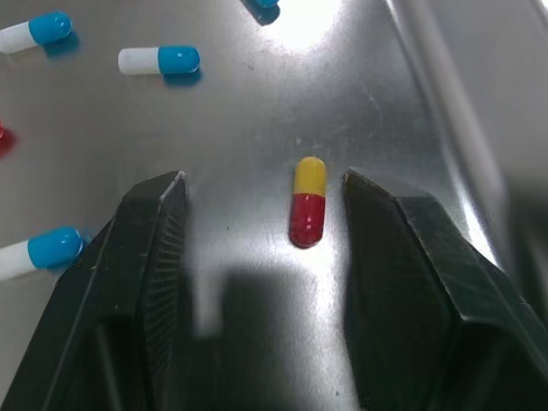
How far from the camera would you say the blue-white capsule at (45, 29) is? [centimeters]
12.5 cm
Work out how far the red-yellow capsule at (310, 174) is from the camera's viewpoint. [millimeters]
100 mm
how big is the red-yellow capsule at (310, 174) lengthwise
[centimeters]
2.1 cm
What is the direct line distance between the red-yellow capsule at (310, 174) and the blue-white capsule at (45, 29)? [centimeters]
8.5 cm
